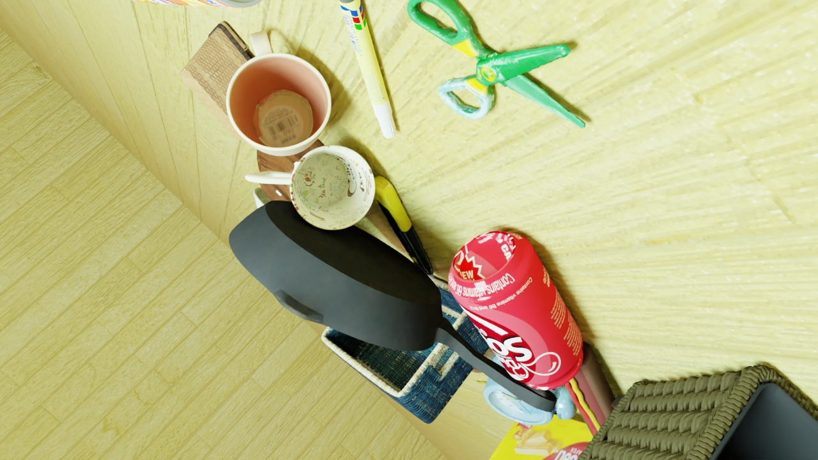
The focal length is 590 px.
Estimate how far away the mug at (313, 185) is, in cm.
59.6
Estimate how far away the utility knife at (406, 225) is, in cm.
65.1
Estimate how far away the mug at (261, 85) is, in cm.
53.1
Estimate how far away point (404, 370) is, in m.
0.695
